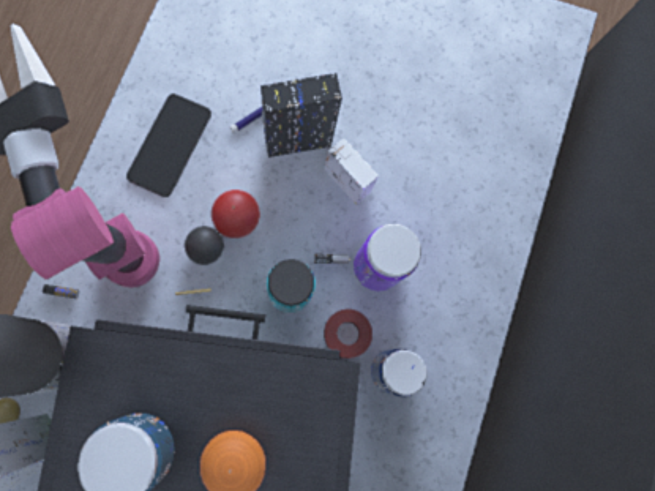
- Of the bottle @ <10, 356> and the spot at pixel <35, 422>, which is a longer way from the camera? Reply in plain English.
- The spot at pixel <35, 422> is farther.
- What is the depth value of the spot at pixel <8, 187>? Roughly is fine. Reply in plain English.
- Maybe 159 cm.
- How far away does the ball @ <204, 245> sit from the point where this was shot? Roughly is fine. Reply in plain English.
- It's 87 cm away.
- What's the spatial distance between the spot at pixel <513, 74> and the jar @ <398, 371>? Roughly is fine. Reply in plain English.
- Roughly 52 cm.
